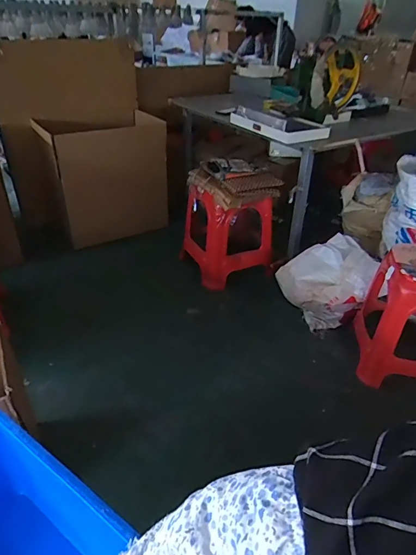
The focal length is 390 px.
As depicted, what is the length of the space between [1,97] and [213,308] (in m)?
1.425

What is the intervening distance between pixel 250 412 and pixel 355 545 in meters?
1.278

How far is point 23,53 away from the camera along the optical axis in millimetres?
1827

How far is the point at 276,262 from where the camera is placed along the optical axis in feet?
6.235

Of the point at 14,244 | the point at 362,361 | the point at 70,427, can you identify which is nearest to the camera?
the point at 70,427

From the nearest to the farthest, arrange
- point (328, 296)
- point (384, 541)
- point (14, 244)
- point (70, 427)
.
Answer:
point (384, 541) → point (70, 427) → point (328, 296) → point (14, 244)

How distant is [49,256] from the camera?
2039 mm

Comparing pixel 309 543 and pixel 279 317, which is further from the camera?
pixel 279 317

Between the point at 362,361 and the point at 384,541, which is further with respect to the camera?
the point at 362,361

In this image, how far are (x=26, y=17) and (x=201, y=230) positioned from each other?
1382mm

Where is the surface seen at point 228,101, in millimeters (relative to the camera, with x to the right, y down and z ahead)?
(124, -1063, 2378)

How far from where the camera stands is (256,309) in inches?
68.16

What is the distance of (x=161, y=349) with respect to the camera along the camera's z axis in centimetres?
154.9

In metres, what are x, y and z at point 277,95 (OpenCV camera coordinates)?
(0.387, -1.012, 2.190)

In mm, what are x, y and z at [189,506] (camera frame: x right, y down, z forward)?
(-15, 185, 318)

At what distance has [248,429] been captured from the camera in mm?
1412

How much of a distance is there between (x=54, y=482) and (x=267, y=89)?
2.227 metres

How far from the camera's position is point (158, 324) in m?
1.592

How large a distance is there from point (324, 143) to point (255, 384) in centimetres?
105.9

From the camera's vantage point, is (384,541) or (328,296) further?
(328,296)

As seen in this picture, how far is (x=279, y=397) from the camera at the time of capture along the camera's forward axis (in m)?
1.457

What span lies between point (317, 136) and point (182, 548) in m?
1.629

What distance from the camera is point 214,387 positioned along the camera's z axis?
149.6 centimetres
